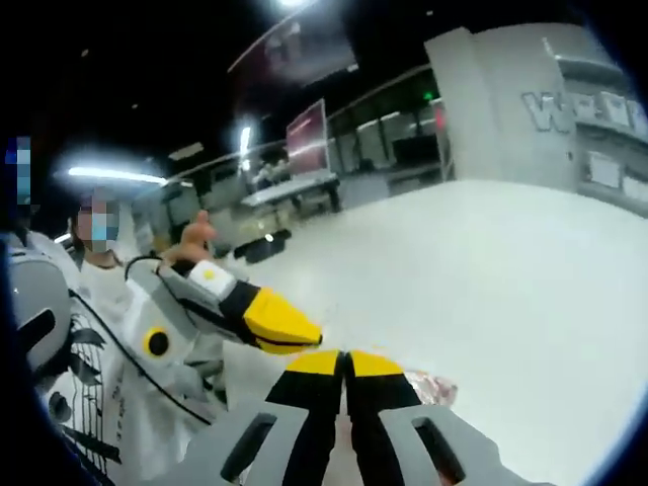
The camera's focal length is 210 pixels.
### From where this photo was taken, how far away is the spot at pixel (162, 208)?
Depth: 139.6 in.

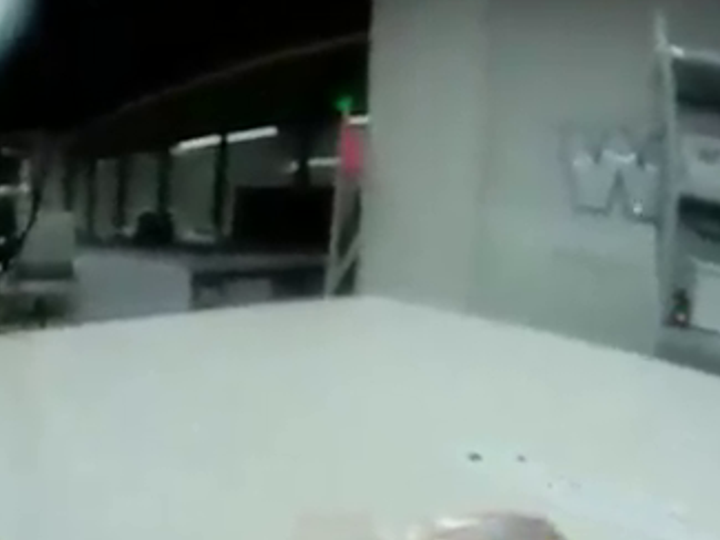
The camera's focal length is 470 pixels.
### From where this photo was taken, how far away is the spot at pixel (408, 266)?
Depth: 114.5 in.

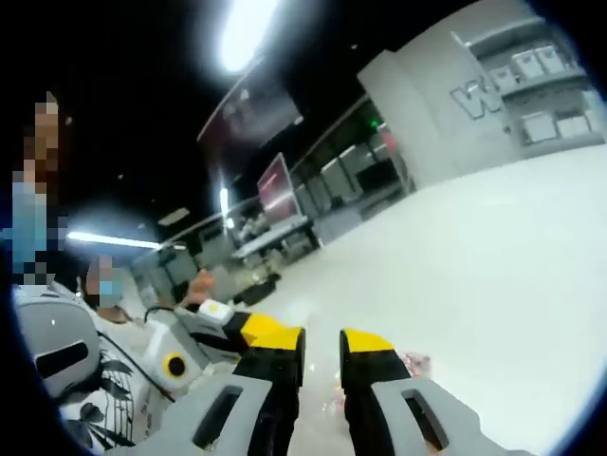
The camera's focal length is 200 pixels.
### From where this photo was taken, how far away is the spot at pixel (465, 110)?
Depth: 72.0 in.

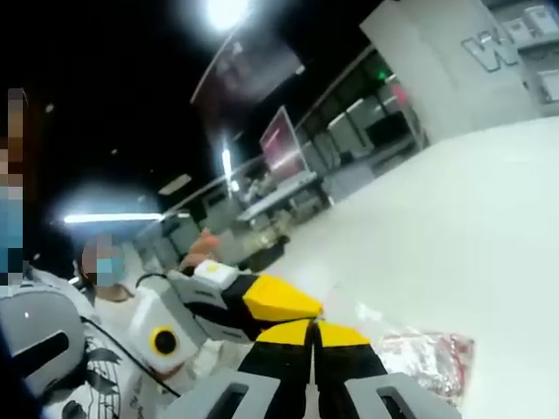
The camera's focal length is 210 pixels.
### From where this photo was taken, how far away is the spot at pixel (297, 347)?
Depth: 2.9 in.

